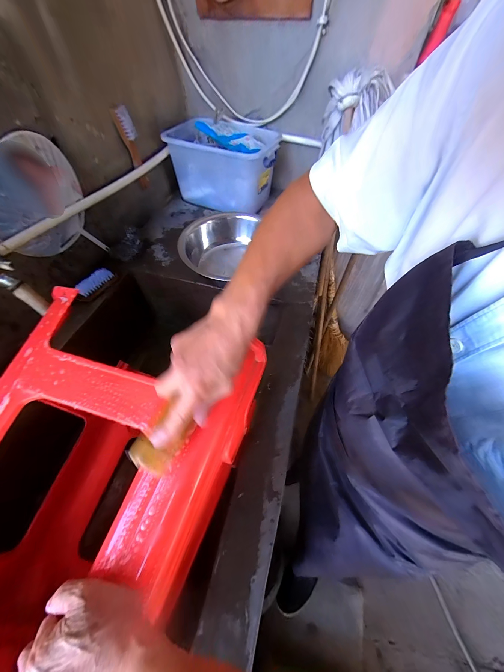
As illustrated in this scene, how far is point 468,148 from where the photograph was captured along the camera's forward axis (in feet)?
0.57

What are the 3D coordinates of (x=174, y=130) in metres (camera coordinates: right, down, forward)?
(-0.251, -0.667, 0.796)

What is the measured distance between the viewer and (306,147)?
2.862ft

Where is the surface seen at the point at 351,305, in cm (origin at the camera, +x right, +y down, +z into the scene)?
(55.2, -17.1, 135.6)

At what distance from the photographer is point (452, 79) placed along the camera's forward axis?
174 mm

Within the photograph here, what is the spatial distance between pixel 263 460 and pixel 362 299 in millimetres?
1147

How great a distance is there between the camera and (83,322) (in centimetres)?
62.3

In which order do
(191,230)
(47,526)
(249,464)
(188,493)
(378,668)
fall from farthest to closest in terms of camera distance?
(378,668)
(191,230)
(47,526)
(249,464)
(188,493)

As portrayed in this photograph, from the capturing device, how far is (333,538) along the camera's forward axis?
0.50 m

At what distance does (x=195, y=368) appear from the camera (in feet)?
0.85

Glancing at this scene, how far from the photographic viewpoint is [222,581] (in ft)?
1.12

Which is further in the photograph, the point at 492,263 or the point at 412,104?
the point at 412,104

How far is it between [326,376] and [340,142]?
121.3cm

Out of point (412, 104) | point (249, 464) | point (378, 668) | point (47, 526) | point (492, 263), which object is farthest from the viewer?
point (378, 668)

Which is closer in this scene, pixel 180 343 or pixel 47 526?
pixel 180 343

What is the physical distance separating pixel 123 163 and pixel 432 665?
1847 mm

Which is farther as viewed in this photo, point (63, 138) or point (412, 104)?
point (63, 138)

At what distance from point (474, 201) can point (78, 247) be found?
0.75 metres

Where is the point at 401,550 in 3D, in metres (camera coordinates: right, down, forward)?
(0.231, 0.332, 0.378)

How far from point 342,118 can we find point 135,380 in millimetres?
926

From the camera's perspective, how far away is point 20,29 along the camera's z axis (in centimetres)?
46.7

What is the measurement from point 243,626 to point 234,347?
367mm

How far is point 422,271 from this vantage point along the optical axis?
0.630ft
